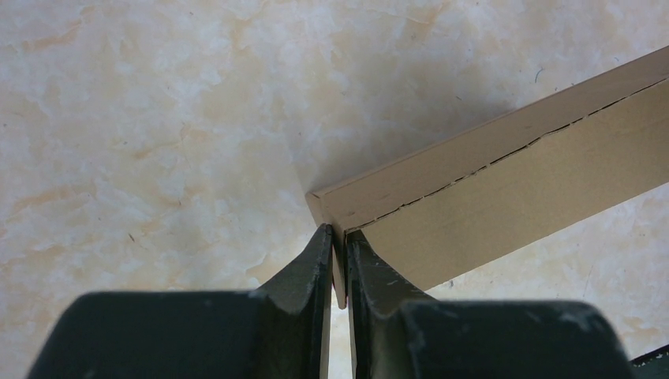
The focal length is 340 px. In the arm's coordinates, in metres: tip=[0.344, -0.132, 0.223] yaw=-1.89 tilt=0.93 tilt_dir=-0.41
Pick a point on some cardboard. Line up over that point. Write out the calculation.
Cardboard: at (461, 203)
Going straight down, the gripper lands at: (316, 219)
Offset right in the image ≈ 0.067 m
Offset up in the image ≈ 0.015 m
Image right, in the arm's axes = (cos(yaw), sin(yaw)) = (cos(-1.89), sin(-1.89)) = (-0.314, -0.949)
Image up, in the arm's axes = (-sin(yaw), cos(yaw)) = (0.949, -0.314)
Move = offset right × image right + offset up × image up = 0.067 × (-0.314, -0.949) + 0.015 × (0.949, -0.314) = (-0.007, -0.068) m
Target = tip + move = (0.344, -0.132) + (-0.007, -0.068) = (0.337, -0.200) m
Distance to move = √((-0.007)² + (-0.068)²) = 0.068 m
Lined up already (within 0.02 m)? 0.068 ≥ 0.02, so no
